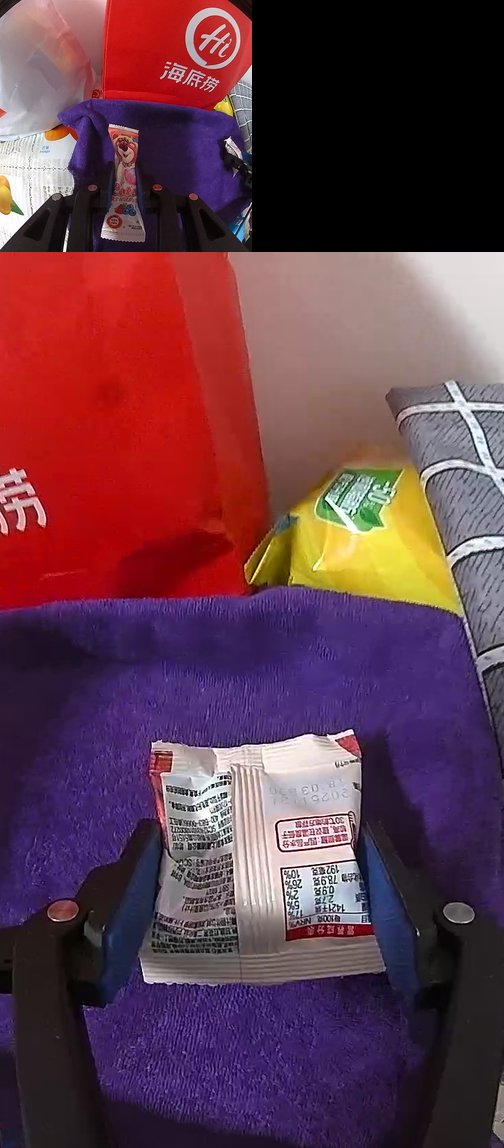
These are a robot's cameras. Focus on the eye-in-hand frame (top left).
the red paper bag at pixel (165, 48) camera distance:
9.5 cm
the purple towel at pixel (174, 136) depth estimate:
17.8 cm
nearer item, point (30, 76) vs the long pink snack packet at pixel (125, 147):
point (30, 76)
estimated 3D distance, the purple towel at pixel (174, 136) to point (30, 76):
20.0 cm
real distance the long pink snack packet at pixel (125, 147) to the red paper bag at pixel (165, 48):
11.0 cm
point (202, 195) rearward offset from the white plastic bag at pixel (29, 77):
6.4 cm
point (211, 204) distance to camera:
12.6 cm
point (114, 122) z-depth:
16.0 cm
